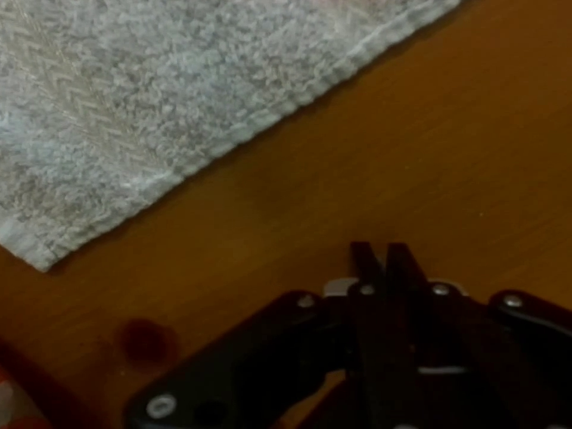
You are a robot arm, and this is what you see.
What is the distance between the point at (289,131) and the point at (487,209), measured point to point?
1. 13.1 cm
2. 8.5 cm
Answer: 2.
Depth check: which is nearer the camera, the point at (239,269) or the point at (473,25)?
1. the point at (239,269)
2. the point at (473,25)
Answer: 2.
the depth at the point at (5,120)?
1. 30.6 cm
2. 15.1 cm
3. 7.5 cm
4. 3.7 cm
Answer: 2.
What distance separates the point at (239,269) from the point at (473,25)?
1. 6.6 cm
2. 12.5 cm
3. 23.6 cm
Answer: 2.
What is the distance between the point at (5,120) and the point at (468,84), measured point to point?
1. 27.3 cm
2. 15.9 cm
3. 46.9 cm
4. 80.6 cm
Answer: 2.
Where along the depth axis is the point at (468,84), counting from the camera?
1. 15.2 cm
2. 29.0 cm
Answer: 1.
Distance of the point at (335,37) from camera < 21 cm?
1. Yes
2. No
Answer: 1.
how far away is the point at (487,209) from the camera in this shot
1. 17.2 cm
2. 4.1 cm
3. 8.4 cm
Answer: 1.
